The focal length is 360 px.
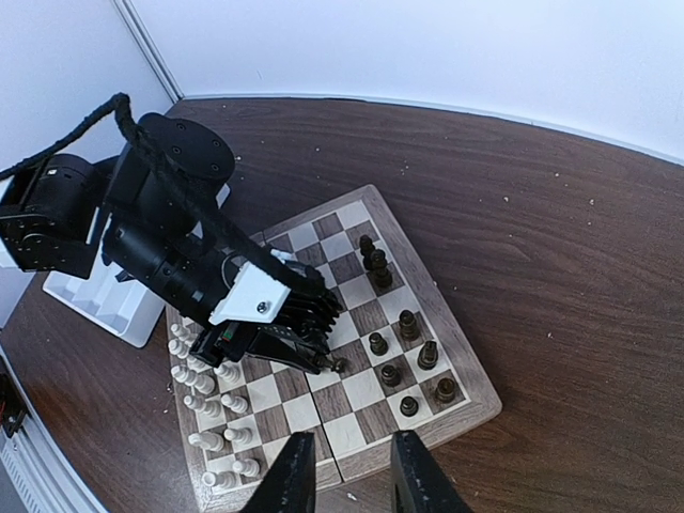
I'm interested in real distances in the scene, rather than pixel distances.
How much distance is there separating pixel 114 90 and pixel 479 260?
85.0 centimetres

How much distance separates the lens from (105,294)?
1.513 ft

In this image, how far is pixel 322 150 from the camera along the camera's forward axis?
52.4 cm

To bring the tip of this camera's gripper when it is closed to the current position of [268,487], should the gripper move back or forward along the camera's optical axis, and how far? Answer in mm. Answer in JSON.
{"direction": "back", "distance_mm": 28}

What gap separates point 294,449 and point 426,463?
3.2cm

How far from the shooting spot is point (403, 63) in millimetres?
517

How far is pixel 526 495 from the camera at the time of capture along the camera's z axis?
0.755ft

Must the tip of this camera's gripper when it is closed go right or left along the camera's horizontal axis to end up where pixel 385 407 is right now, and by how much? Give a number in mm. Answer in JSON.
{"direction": "right", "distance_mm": 30}

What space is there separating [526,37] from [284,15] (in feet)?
1.287

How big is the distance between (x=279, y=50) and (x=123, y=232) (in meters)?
0.520

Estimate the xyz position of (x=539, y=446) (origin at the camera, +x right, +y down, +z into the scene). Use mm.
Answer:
(164, 165, 251)

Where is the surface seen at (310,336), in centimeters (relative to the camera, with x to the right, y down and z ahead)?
(-2.1, 4.6, 19.9)

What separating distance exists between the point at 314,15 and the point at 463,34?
0.242 meters

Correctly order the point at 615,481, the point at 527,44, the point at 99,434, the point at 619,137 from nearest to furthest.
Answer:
1. the point at 615,481
2. the point at 99,434
3. the point at 527,44
4. the point at 619,137

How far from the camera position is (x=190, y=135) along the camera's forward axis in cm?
20.9

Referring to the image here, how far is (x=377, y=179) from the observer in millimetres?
466

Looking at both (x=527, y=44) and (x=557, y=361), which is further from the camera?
(x=527, y=44)

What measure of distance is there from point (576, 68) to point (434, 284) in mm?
371

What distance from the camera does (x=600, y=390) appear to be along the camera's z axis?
0.260 metres

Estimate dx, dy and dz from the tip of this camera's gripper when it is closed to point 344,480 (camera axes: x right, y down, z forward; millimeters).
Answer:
(-4, 128, 162)

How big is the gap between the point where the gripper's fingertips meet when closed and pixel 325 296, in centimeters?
12.2

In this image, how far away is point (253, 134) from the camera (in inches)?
23.62

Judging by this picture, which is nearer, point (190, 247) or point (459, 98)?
point (190, 247)

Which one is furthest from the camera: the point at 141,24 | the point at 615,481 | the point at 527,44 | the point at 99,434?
the point at 141,24

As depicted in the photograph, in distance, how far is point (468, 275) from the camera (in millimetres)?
360

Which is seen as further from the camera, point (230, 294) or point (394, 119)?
point (394, 119)

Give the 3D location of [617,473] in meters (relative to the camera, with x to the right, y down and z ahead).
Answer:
(0.235, 0.192, 0.213)
